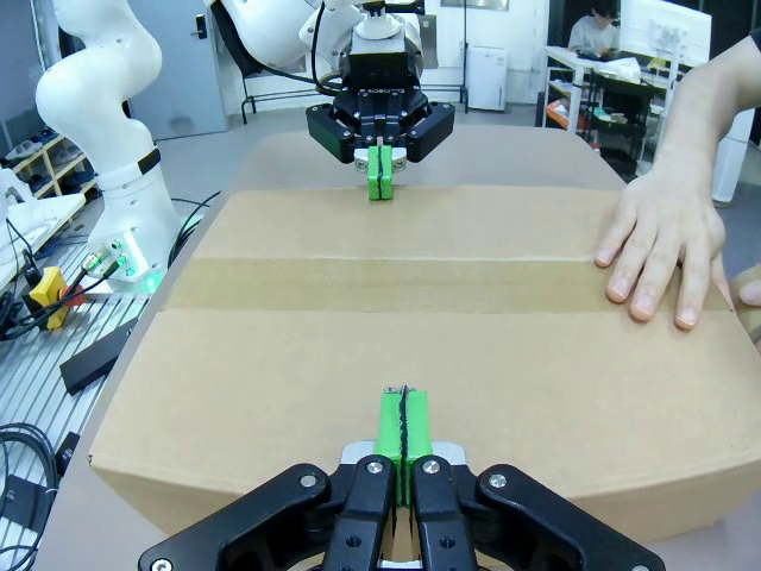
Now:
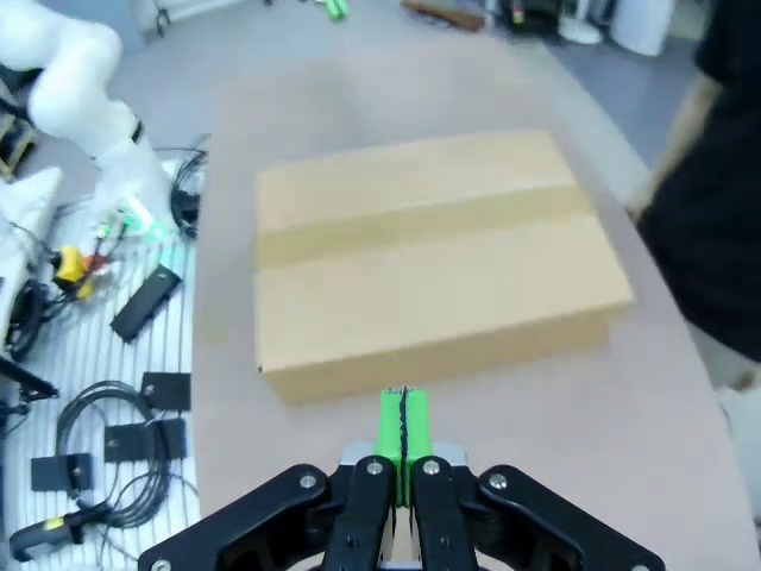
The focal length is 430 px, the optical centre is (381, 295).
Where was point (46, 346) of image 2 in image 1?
[1, 366]
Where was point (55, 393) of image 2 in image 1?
out of view
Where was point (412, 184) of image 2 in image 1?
[444, 232]
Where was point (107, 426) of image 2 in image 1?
[10, 474]
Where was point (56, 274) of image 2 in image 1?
[28, 291]
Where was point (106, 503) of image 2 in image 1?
out of view
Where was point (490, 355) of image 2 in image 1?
hidden
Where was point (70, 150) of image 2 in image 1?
hidden
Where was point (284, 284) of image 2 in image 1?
[185, 337]
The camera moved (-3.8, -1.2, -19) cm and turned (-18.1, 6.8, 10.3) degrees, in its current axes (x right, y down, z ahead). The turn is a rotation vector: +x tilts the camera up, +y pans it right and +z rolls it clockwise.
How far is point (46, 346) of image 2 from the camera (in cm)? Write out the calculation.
In image 1: (1, 366)
Lens distortion: too large to triangulate
Depth by eye ≈ 66.1 cm
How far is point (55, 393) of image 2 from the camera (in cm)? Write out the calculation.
In image 1: out of view, so can't triangulate
Depth by eye ≈ 52.2 cm
